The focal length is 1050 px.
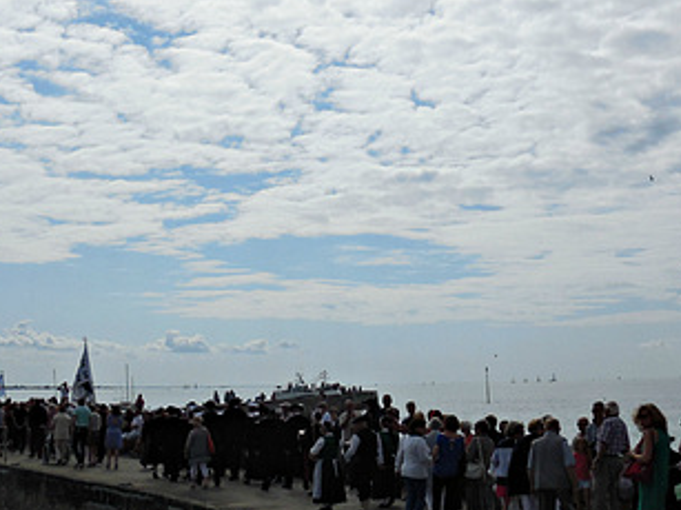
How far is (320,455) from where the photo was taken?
16157 mm

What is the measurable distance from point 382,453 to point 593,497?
12.4ft

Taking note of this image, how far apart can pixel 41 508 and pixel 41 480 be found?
2.25 feet

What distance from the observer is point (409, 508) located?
14321 millimetres

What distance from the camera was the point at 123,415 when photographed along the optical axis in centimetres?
3116

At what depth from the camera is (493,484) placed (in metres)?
14.4

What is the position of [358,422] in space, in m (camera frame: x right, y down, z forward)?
(0.28, 2.73, 16.87)

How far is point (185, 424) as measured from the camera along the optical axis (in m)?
22.6

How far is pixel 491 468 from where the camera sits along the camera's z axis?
13592 mm

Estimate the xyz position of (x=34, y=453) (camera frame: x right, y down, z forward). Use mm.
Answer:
(-9298, 6057, 31445)

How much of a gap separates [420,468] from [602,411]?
2669 millimetres

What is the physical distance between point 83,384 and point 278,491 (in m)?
18.0

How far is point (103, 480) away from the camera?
23111 mm

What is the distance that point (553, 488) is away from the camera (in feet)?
39.9

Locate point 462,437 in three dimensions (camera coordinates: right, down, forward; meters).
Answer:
(1.63, 2.46, 13.95)

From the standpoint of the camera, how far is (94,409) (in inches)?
1171

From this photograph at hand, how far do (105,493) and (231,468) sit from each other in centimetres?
288
